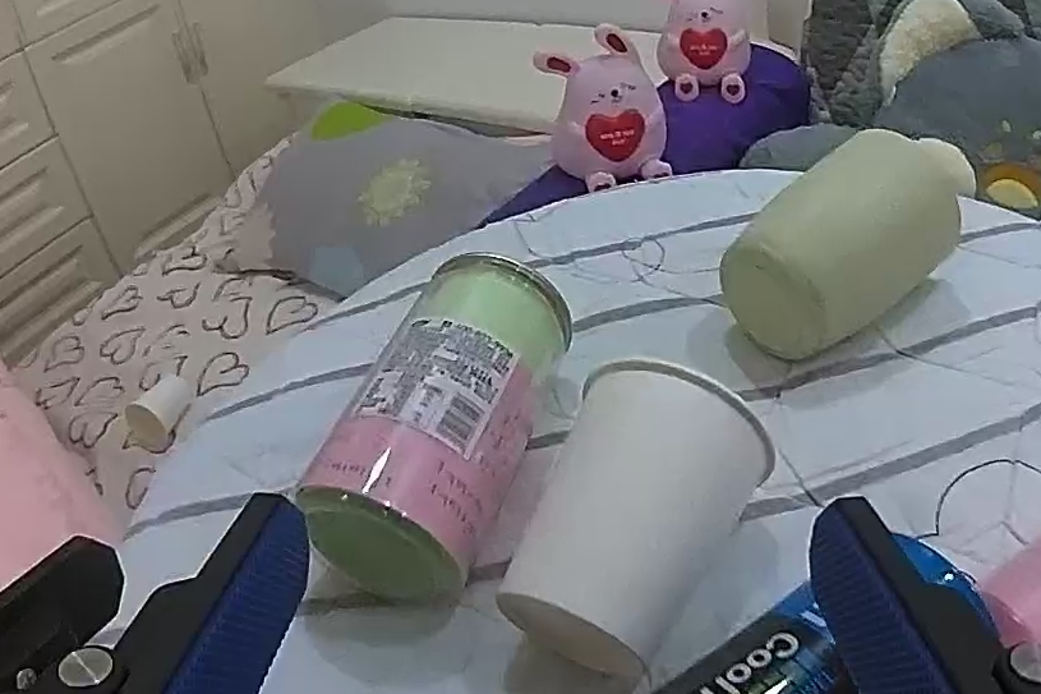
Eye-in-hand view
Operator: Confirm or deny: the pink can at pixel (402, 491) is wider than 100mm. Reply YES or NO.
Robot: NO
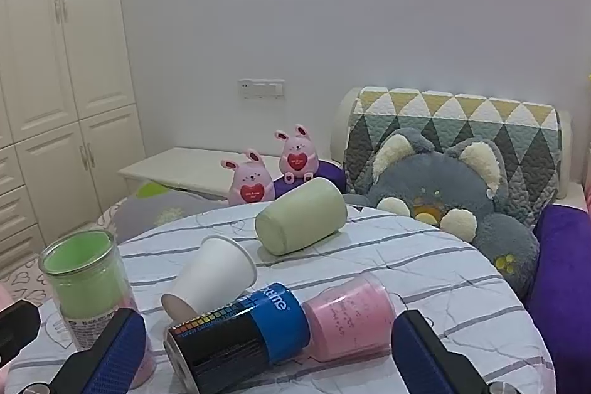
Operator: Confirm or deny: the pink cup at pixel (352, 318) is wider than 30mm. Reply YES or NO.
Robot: YES
